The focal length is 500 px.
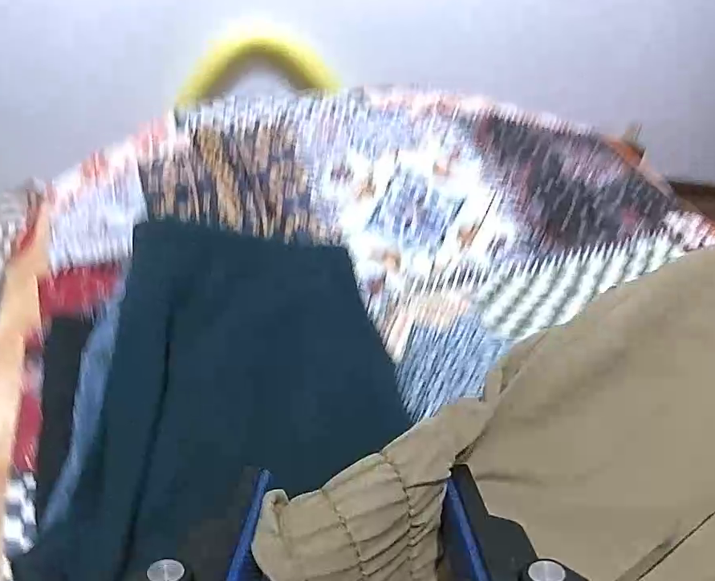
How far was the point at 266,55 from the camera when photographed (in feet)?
3.867

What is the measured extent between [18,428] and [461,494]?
1.195 ft

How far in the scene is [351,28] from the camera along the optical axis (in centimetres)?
117.7

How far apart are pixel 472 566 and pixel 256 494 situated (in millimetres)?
48

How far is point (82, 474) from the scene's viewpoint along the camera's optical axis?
25.0cm

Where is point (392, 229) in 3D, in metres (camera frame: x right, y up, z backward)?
(0.035, 0.062, -0.501)

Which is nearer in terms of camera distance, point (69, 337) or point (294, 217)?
point (69, 337)

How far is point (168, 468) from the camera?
10.25 inches

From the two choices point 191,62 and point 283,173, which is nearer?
point 283,173

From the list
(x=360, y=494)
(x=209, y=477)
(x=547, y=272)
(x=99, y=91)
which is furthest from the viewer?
(x=99, y=91)

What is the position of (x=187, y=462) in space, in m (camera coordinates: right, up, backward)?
(-0.101, -0.099, -0.265)

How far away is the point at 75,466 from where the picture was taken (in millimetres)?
259

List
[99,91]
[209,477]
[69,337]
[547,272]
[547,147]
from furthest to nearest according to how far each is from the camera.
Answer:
[99,91], [547,147], [547,272], [69,337], [209,477]

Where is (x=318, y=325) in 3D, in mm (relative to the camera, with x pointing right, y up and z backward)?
(-28, -25, -355)

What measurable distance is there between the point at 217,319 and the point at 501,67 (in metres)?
1.317

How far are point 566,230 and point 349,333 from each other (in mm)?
283

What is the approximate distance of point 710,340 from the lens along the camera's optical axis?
5.27 inches

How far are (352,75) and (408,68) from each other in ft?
0.525

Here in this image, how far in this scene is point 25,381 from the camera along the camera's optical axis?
0.333 metres

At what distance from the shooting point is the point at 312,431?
296mm

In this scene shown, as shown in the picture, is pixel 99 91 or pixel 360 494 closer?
pixel 360 494

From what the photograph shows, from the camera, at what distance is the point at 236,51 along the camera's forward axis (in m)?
1.151

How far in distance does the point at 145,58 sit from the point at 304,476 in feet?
3.983
